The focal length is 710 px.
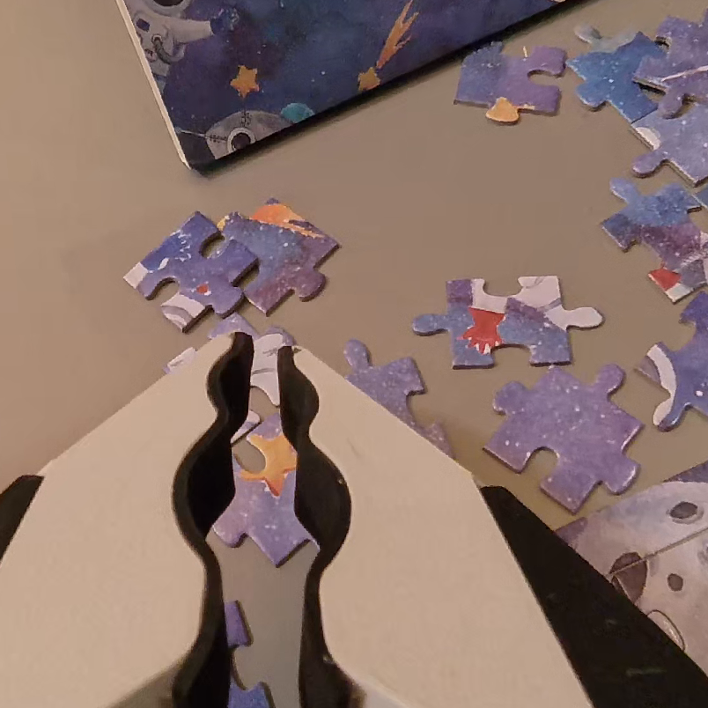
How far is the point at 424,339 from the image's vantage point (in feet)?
0.66

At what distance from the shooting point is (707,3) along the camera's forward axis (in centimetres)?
26.0

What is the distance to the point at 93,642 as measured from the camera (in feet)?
0.22

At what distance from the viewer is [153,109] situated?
241mm

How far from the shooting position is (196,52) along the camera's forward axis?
0.21m
